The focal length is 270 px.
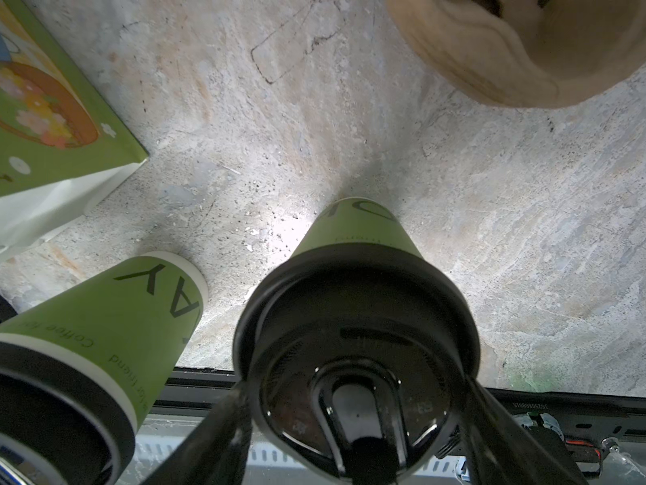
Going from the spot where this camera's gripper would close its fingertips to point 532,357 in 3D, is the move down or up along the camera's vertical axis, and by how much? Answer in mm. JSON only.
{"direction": "down", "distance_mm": 46}

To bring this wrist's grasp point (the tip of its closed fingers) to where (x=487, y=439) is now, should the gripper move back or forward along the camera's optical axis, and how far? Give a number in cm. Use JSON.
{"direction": "back", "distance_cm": 1.9}

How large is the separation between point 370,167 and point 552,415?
27.8cm

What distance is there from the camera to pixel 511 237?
7.31 inches

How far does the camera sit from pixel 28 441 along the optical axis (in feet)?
0.365

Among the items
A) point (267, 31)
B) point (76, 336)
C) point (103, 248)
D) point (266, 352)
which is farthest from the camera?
point (103, 248)

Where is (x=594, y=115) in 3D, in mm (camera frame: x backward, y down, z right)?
(-150, -74, 168)

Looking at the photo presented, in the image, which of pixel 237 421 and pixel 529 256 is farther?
pixel 529 256

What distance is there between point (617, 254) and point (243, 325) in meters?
0.263

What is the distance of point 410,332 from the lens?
7.3 centimetres

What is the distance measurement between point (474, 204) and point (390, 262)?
0.436 feet

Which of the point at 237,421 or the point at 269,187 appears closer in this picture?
the point at 237,421

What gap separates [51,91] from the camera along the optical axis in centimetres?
14.9

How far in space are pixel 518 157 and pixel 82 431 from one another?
0.260 m

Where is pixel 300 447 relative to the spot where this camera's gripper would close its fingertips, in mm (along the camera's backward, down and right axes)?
(-3, 17, -18)

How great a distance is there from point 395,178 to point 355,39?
0.078 meters

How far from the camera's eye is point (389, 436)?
0.292 ft

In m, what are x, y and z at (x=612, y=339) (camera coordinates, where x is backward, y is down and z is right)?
(-0.212, 0.079, 0.252)

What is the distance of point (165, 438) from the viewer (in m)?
0.300

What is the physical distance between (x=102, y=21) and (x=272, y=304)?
18.4 centimetres

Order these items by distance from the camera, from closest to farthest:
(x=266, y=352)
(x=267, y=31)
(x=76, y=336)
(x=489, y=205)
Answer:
(x=266, y=352) → (x=76, y=336) → (x=267, y=31) → (x=489, y=205)

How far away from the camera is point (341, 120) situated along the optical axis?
6.62 inches

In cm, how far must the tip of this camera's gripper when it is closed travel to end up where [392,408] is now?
1.6

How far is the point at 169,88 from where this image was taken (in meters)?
0.173

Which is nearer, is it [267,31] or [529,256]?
[267,31]

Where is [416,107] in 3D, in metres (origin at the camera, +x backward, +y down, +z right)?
(-0.161, -0.077, 0.058)

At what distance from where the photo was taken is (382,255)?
0.271ft
